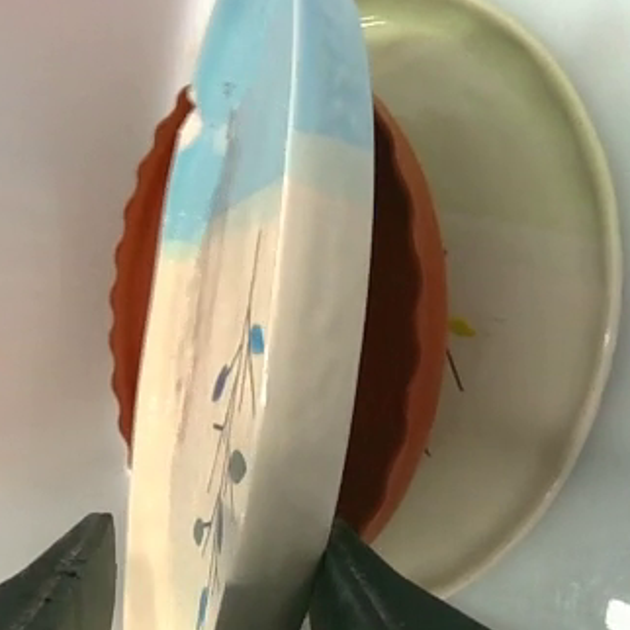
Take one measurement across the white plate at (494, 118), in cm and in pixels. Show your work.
Physical span ≈ 15.7 cm
Edges: (482, 2), (504, 552)
Apparent span = √((504 - 482)² + (552 - 2)²) = 550 px
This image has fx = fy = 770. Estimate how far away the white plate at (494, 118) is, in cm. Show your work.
Distance = focal length · physical span / apparent span = 770 · 15.7 / 550 = 22.0 cm
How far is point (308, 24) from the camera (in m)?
0.12
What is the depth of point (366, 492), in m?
0.19
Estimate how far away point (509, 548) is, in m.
0.23
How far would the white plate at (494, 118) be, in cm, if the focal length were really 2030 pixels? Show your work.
Distance = focal length · physical span / apparent span = 2030 · 15.7 / 550 = 57.9 cm
